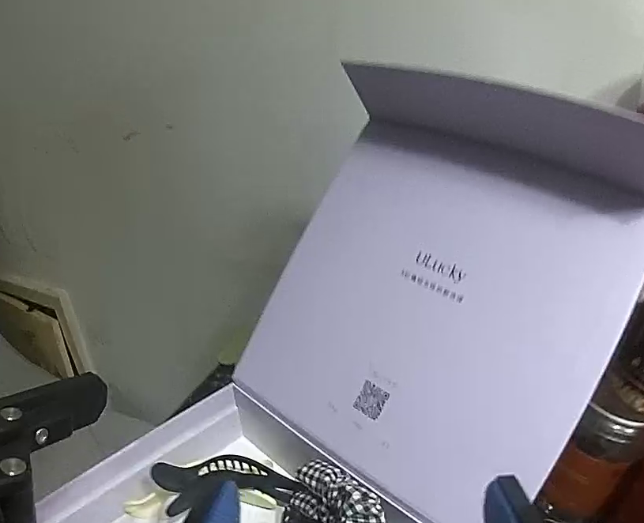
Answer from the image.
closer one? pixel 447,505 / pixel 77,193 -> Pixel 447,505, I think.
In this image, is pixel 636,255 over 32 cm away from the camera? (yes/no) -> no
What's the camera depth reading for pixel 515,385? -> Roughly 23.9 cm.
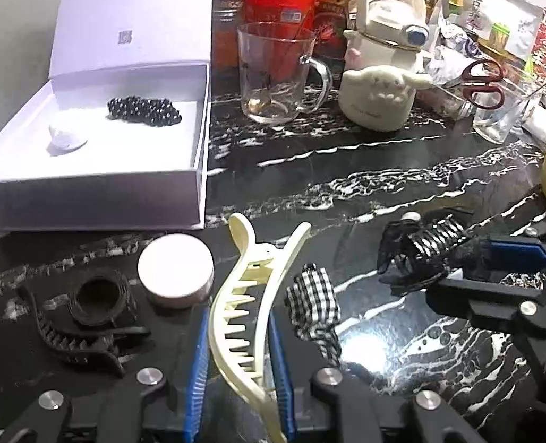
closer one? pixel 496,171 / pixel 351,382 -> Pixel 351,382, I think.
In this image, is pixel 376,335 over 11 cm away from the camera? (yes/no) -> yes
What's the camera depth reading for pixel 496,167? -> Roughly 39.4 cm.
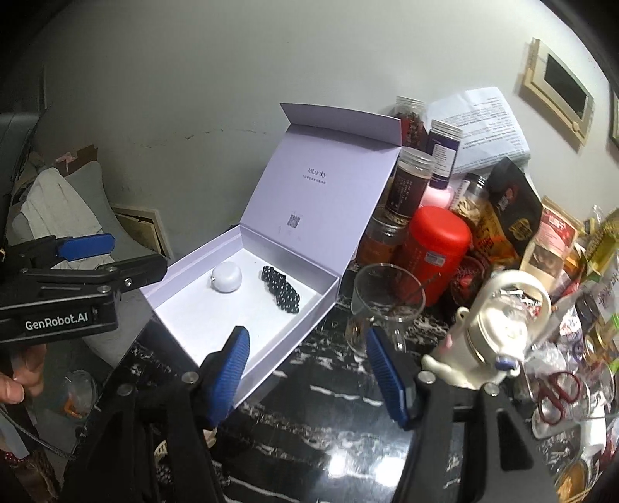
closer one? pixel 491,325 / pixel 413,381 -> Pixel 413,381, I think.
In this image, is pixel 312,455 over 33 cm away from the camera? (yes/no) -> no
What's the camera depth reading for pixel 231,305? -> Roughly 36.7 cm.
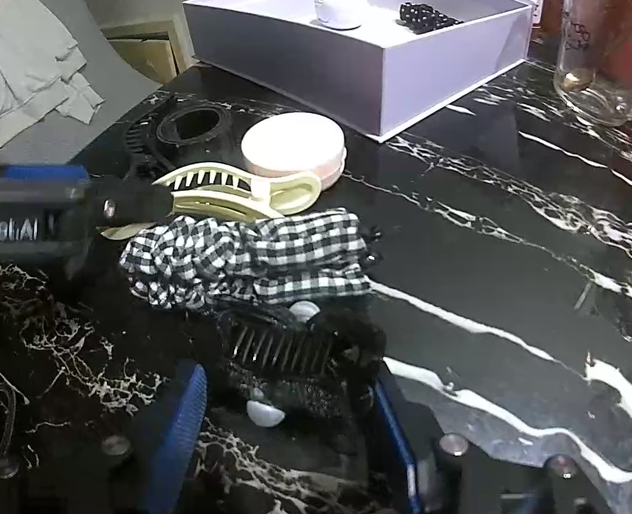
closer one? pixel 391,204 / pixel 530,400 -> Pixel 530,400, I think.
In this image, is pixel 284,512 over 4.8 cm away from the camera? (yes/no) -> yes
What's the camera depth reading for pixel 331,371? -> Roughly 11.1 cm.
